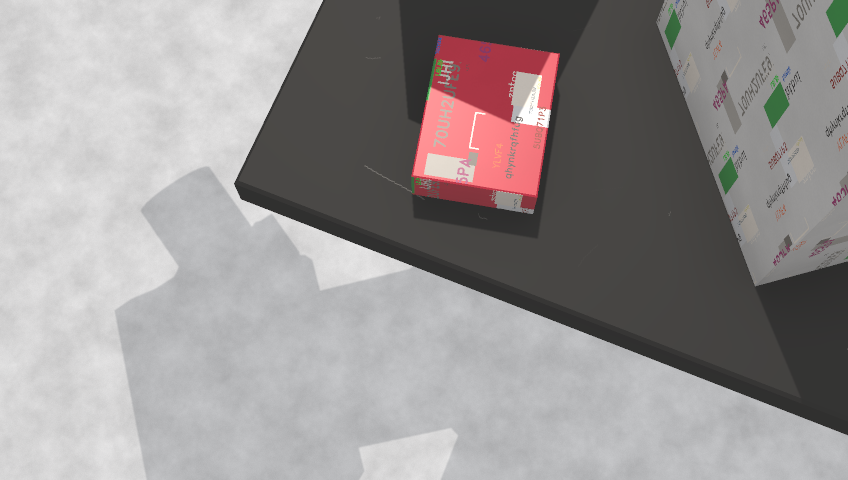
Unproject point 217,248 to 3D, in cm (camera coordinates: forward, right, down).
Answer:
(157.8, -28.0, 1.2)

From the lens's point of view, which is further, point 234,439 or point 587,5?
point 234,439

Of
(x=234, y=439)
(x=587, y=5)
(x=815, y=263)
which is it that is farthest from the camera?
(x=234, y=439)

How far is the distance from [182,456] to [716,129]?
3.475ft

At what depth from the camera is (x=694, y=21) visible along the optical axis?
1.940 feet

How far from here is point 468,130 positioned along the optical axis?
0.602 meters

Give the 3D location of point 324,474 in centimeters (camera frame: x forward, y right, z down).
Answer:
(148.6, -12.7, 29.9)

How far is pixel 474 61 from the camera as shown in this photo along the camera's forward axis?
0.615 metres

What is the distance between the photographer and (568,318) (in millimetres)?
611

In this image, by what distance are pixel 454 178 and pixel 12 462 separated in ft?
3.595

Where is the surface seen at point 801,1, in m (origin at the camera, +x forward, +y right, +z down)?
(0.467, 0.151, -0.096)

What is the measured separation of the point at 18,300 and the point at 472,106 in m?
1.118

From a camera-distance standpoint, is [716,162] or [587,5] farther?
[587,5]

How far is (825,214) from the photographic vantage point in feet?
1.628

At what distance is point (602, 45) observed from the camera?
2.124ft

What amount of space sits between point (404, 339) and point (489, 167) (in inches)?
37.78

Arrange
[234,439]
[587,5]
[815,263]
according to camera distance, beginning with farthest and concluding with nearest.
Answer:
[234,439], [587,5], [815,263]

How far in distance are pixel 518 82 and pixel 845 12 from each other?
0.207 m

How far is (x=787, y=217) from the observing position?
0.538 meters

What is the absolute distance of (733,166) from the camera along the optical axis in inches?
23.22

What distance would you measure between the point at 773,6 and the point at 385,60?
0.227 m

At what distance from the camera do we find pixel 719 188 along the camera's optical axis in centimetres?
61.9
